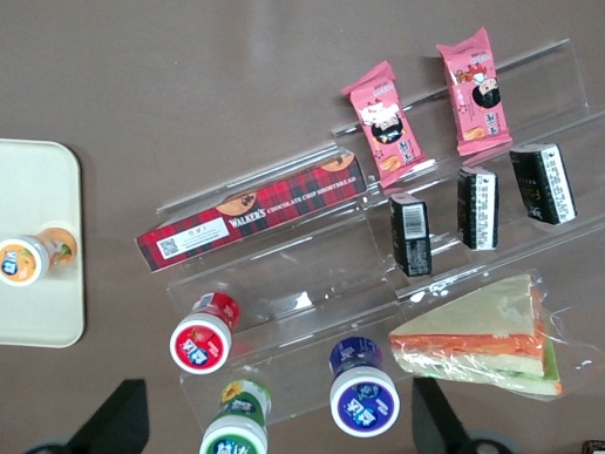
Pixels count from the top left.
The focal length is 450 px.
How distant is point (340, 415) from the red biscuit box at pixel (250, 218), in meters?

approximately 0.204 m

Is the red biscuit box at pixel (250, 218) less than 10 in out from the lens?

no

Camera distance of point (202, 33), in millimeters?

approximately 533 mm

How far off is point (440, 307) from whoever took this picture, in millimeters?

approximately 419 mm

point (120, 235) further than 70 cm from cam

no

